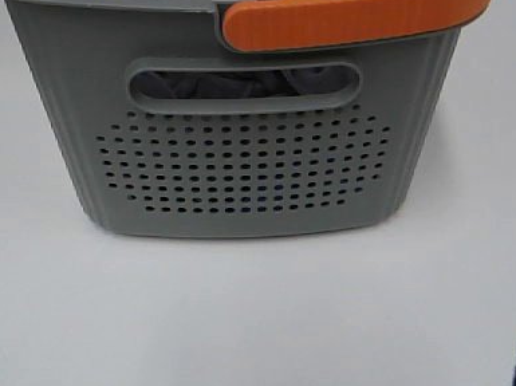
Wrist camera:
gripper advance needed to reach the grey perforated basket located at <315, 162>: 276 millimeters
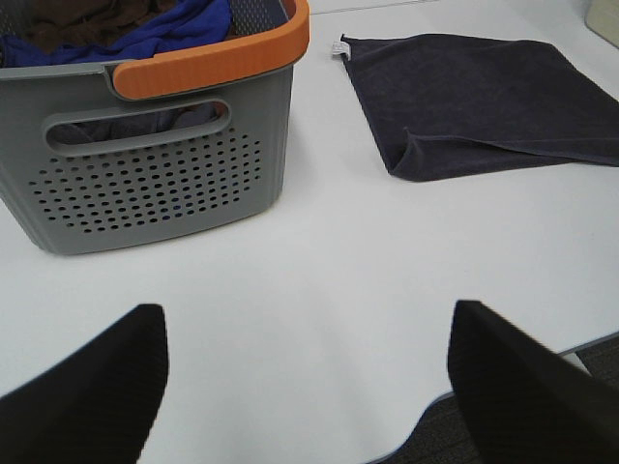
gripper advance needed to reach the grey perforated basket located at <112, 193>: 248 millimeters
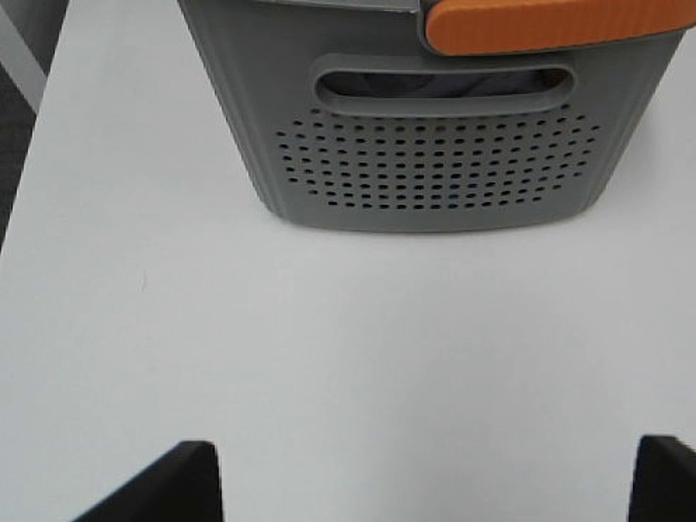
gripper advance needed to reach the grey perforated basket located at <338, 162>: 278 millimeters
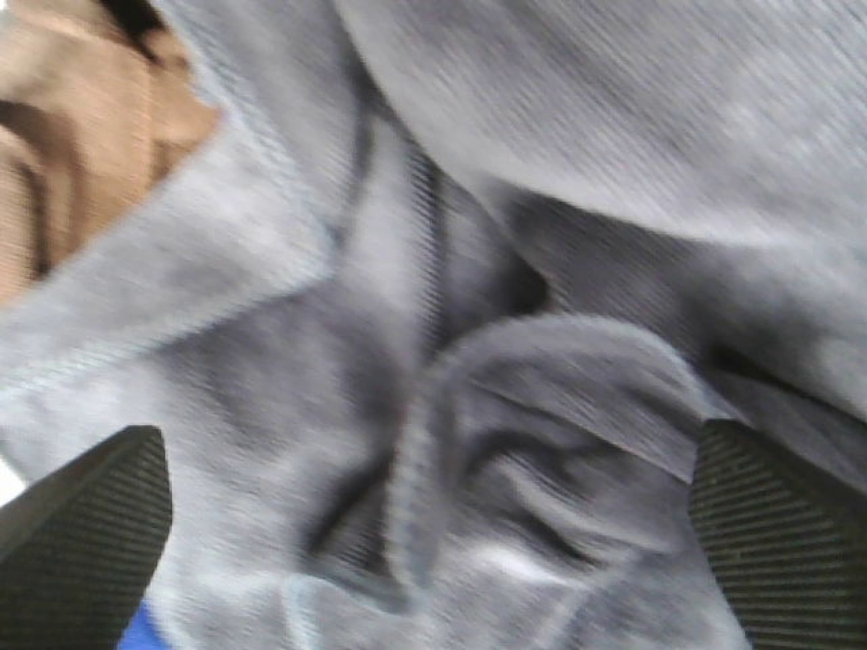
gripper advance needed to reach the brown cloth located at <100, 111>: 80 millimeters
